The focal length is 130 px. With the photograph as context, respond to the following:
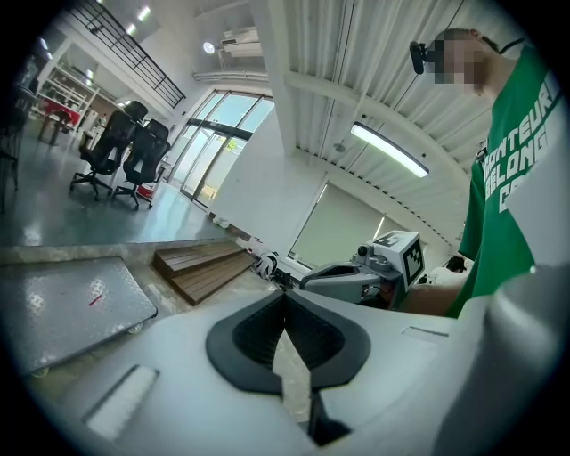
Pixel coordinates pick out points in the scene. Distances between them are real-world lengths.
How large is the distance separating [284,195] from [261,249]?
134.6 centimetres

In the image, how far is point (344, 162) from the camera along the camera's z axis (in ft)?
8.52

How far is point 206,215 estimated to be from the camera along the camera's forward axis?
3193 mm

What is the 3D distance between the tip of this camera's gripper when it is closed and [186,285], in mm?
1453

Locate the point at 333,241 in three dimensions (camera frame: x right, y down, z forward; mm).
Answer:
(1172, 360, 3084)

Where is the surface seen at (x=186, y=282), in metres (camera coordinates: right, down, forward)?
(-0.966, 0.556, 1.105)

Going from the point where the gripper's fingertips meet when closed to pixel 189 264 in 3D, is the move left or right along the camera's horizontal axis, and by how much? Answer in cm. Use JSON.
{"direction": "left", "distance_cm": 103.2}

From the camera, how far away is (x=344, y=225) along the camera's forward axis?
3.06 m

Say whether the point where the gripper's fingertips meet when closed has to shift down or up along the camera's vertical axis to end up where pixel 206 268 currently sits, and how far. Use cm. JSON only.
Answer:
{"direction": "down", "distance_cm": 47.7}

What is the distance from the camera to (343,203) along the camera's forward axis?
307.3 cm

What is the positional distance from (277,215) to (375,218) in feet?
8.00

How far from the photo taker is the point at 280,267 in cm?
300.7

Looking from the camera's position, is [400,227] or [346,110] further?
[400,227]

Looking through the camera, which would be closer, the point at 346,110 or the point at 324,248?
the point at 346,110

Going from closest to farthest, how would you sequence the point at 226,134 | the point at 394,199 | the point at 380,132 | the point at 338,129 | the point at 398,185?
1. the point at 380,132
2. the point at 338,129
3. the point at 398,185
4. the point at 394,199
5. the point at 226,134

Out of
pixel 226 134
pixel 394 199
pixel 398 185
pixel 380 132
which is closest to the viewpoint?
pixel 380 132

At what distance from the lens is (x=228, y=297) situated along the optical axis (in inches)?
55.25

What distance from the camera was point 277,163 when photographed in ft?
10.18

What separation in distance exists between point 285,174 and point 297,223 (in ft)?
3.94

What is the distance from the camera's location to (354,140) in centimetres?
184.0

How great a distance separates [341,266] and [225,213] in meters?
3.38

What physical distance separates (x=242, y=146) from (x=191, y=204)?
2210 mm

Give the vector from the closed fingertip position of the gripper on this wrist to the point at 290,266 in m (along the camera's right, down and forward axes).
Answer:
(0.140, 0.861, 2.879)

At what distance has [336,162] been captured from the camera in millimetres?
2779

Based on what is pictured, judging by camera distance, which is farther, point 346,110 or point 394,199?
point 394,199

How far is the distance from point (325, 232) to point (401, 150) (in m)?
2.24

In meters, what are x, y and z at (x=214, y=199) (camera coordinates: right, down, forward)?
(-1.822, -0.698, 3.238)
